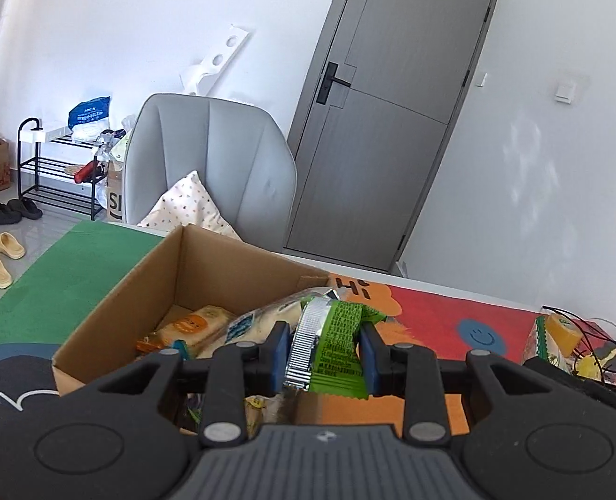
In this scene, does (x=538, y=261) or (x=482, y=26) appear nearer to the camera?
(x=538, y=261)

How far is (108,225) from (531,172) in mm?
1343

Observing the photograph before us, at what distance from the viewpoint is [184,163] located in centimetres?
80.2

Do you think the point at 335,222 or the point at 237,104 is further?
the point at 335,222

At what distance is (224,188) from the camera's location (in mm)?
895

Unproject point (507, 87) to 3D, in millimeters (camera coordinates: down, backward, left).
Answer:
(-762, -1308, -918)

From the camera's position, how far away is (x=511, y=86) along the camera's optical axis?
127.1cm

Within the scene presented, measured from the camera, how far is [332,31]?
153.0 cm

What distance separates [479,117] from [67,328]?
1813mm

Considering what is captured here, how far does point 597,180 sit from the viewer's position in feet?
2.580

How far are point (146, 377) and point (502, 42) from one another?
196.7 cm

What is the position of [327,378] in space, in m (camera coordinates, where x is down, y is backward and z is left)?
(0.050, -0.131, -0.007)

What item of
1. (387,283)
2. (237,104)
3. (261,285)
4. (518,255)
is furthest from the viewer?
(518,255)

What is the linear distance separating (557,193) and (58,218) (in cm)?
238.1

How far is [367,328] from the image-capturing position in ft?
0.452

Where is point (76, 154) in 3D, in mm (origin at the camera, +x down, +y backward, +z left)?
(-549, -1658, 1350)

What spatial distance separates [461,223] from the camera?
61.03 inches

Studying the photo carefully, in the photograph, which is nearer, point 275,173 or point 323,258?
point 275,173

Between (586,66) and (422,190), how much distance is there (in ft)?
4.022

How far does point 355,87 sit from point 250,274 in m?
1.632

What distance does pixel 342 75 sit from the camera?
1.641 m

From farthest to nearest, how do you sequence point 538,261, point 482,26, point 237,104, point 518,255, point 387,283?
point 482,26 > point 518,255 > point 538,261 > point 237,104 > point 387,283

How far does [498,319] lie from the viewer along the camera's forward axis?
21.46 inches
